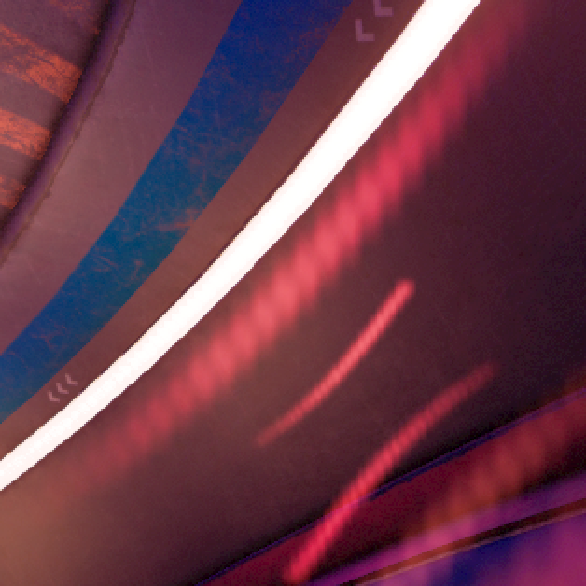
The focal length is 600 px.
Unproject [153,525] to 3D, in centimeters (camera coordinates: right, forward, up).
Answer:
(-445, 1873, -754)

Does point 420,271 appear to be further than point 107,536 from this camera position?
No

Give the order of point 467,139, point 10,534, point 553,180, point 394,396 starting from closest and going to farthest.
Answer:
1. point 553,180
2. point 467,139
3. point 394,396
4. point 10,534

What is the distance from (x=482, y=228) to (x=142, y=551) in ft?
49.4

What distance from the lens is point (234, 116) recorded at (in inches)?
540

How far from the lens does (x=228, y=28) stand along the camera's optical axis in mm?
12334

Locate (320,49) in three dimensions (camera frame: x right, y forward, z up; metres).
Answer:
(0.61, 12.27, 4.37)

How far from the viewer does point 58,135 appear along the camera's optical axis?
14.0 meters

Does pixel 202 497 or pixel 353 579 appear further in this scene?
pixel 202 497

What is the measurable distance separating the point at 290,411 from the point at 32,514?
458 inches

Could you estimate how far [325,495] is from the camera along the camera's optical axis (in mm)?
15130

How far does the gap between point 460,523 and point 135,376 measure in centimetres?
1157

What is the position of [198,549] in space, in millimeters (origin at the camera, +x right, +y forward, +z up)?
(-2932, 17880, -8050)

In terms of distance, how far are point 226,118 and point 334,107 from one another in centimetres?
247

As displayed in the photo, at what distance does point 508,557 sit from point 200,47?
10.7m

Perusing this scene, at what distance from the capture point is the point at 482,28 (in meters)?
10.5

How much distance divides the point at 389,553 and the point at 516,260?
22.7ft

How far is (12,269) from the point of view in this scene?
16.4m

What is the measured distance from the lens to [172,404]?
17980 millimetres

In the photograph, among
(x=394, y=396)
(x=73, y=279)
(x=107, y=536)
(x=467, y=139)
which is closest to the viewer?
(x=467, y=139)

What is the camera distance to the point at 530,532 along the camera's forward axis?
28.6ft

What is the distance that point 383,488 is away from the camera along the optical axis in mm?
13319

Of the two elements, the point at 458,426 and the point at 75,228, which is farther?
the point at 75,228
